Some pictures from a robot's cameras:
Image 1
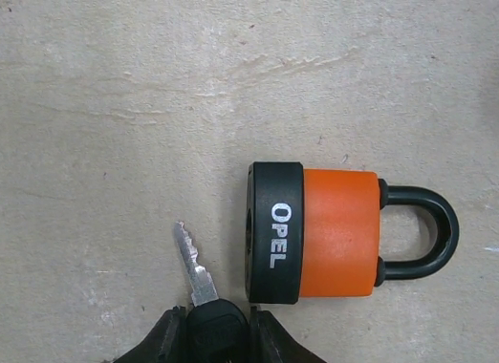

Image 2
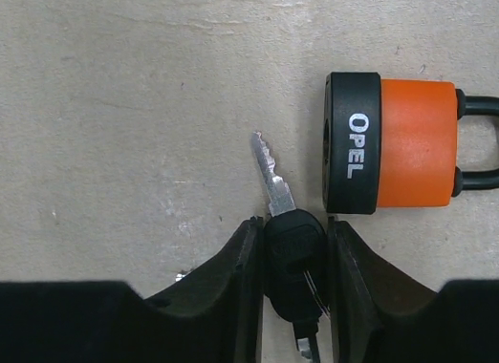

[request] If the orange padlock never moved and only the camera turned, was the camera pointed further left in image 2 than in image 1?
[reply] Yes
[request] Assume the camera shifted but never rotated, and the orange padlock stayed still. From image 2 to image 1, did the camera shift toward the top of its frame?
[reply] Yes
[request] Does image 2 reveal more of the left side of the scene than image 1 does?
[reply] Yes
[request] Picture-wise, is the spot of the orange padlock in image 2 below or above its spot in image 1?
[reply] Above
